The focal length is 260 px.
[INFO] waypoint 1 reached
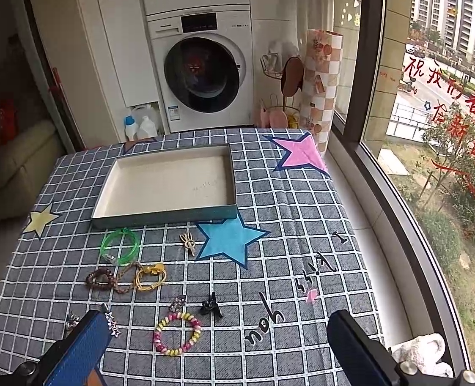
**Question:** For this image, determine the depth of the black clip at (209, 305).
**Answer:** Approx. 35.3 cm.

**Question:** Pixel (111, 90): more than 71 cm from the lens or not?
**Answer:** Yes.

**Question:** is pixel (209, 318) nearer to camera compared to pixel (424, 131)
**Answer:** Yes.

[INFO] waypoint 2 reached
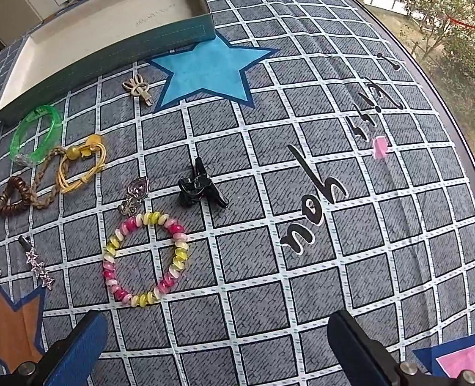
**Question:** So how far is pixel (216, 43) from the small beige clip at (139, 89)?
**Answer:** Approx. 9.8 cm.

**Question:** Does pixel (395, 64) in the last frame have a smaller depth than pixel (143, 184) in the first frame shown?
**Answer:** Yes.

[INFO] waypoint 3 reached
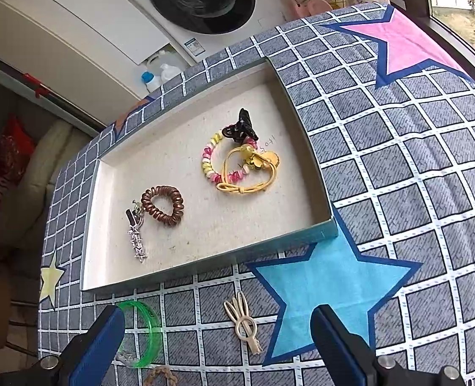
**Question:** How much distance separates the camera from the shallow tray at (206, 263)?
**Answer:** Approx. 20.5 cm.

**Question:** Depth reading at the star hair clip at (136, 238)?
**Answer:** Approx. 28.2 cm.

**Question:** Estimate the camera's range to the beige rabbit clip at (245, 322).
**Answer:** Approx. 19.1 cm.

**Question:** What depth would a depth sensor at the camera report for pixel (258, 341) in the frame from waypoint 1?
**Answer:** Approx. 32.3 cm.

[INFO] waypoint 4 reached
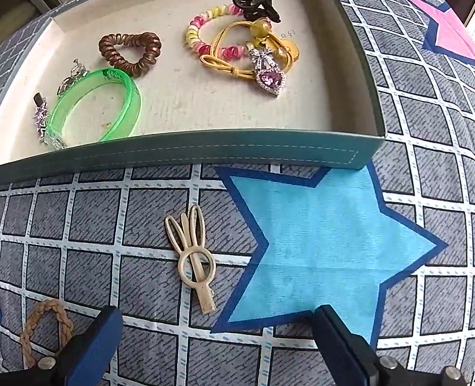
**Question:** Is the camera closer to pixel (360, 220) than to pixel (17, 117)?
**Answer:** Yes.

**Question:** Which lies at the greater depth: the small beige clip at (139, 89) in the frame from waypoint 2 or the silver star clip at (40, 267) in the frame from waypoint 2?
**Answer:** The small beige clip.

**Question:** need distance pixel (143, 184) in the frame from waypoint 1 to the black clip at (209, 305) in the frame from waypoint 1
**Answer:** Approx. 34.3 cm.

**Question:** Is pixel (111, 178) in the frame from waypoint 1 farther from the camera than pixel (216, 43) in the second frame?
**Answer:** Yes.

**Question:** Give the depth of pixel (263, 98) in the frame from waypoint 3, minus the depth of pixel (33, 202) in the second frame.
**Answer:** 9.2 cm.

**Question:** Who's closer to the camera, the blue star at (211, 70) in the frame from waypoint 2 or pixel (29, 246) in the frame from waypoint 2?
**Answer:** Pixel (29, 246) in the frame from waypoint 2.

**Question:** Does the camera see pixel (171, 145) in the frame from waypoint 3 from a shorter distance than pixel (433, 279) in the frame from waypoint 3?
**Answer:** No.

